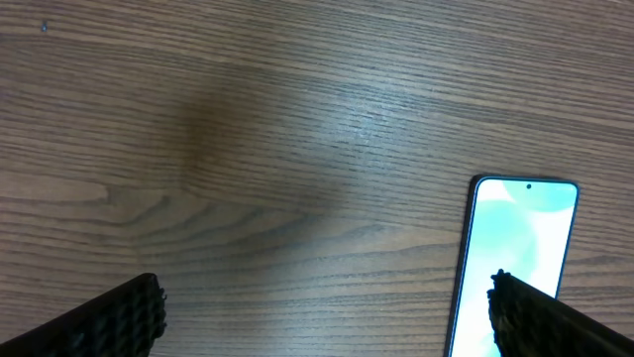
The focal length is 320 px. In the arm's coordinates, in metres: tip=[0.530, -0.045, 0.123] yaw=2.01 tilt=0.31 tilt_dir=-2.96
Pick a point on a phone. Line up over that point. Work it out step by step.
Phone: pixel (520, 207)
Where the gripper would land: (301, 199)
Offset right in the picture ≈ 0.152 m
Offset up in the picture ≈ -0.004 m
Picture right, in the arm's axes = (cos(yaw), sin(yaw)) = (cos(2.01), sin(2.01)) = (-0.425, 0.905)
Picture up, in the arm's axes = (-sin(yaw), cos(yaw)) = (-0.905, -0.425)
Move = offset right × picture right + offset up × picture up = 0.152 × (-0.425, 0.905) + (-0.004) × (-0.905, -0.425) = (-0.061, 0.139) m
Goal = tip + move = (0.530, -0.045) + (-0.061, 0.139) = (0.469, 0.094) m
Length of the move = √((-0.061)² + 0.139²) = 0.152 m
Lined up before moving (within 0.02 m)? 0.152 ≥ 0.02, so no
